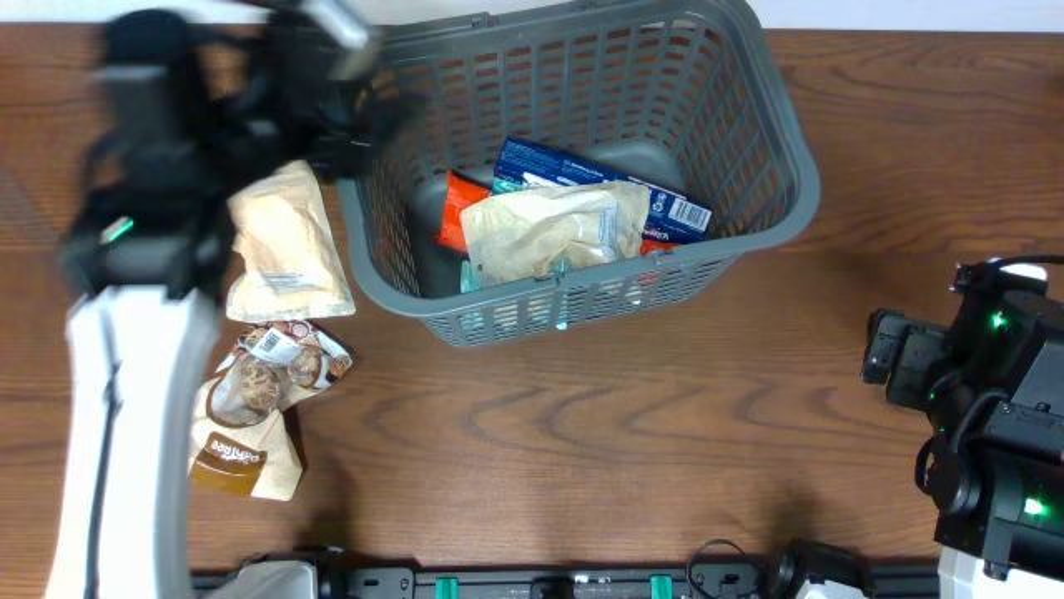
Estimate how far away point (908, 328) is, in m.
0.600
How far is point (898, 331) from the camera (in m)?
0.612
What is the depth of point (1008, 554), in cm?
42.0
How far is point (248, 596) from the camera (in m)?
0.552
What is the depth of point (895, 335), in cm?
61.3
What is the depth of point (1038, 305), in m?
0.480
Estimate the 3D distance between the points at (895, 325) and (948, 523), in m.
0.193
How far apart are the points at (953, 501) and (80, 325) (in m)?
0.501
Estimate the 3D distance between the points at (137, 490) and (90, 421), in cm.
4.5
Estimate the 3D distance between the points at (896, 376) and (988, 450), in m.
0.167
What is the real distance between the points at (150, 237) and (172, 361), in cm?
7.2
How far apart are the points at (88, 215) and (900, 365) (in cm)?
57.7
